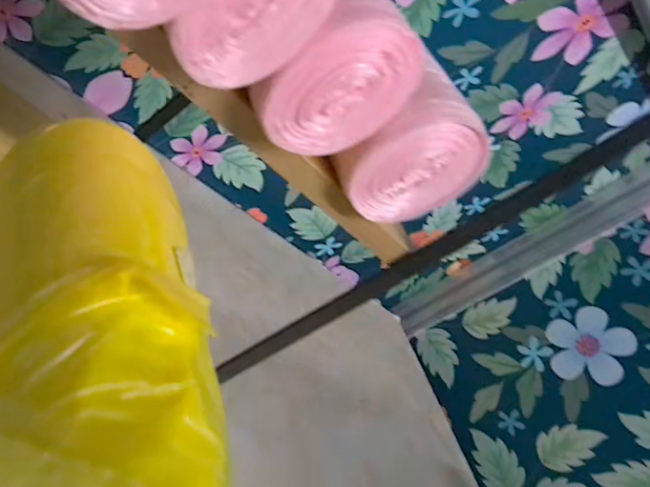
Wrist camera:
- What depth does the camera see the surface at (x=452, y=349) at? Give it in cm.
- around 101.8 cm
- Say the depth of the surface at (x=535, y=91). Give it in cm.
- around 77.5 cm
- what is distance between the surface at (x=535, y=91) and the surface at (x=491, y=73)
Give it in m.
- around 0.067 m
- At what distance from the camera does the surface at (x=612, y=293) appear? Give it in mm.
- around 946 mm
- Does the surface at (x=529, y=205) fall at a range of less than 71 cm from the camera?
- yes
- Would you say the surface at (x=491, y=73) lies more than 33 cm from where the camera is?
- yes
